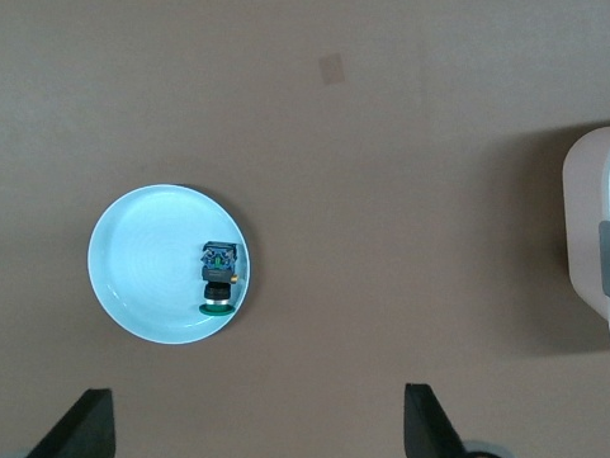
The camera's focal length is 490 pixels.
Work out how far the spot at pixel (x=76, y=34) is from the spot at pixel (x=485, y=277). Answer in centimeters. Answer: 52.5
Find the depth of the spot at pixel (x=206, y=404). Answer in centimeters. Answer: 59.9
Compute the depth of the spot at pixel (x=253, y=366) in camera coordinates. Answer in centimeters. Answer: 58.7
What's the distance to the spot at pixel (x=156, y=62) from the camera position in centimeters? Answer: 52.4
